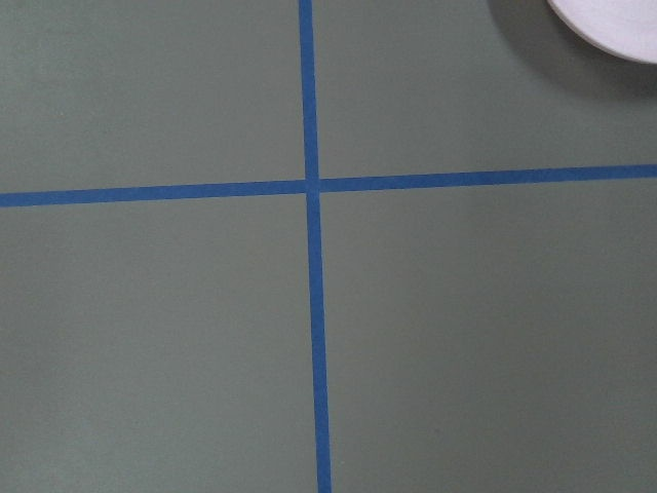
### In three-dimensional space, how far apart are the point at (284, 63) and the point at (305, 440)?
1: 27.9 centimeters 2: 14.8 centimeters 3: 52.7 centimeters
1: 27.9 centimeters

### i need the depth for the point at (254, 68)
1: 23.0 centimeters 2: 35.4 centimeters
2: 35.4 centimeters

### Distance of the point at (541, 357) from the lens?
1: 22.9 centimeters 2: 35.2 centimeters
2: 35.2 centimeters

### What depth would a depth sensor at the camera report for the point at (284, 63)?
1: 12.7 centimeters 2: 59.2 centimeters 3: 21.2 centimeters 4: 35.5 centimeters
4: 35.5 centimeters

### Check: the point at (305, 440) nearer than 20 centimeters to camera?
1: Yes 2: No
2: No

### What is the depth value of the point at (185, 382)?
1: 34.9 centimeters 2: 66.4 centimeters
1: 34.9 centimeters

### Check whether the distance from the camera to the point at (307, 114) exceeds 30 centimeters.
1: No 2: Yes
2: Yes

